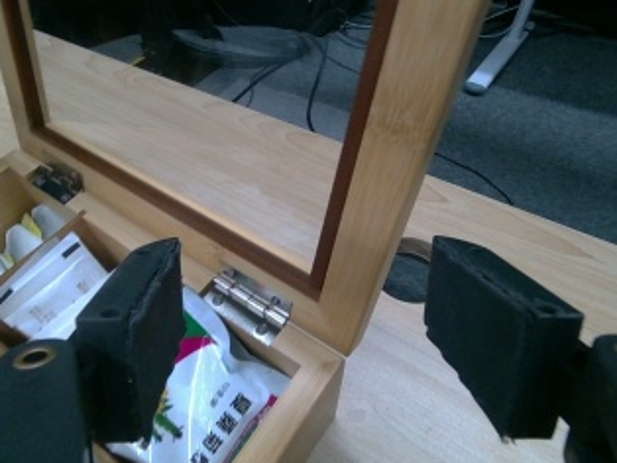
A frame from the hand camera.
Calling sorted(objects, key=lambda o: o.y) on pixel coordinates with y pointing down, which is first, the hinge at (246, 305) or the packet at (224, 389)?
[a] the hinge [b] the packet
Answer: [a]
With a dark bar growing down from the image's top, would the packet at (224, 389) stay uncovered longer than the hinge at (246, 305)?
[a] no [b] yes
Answer: [b]
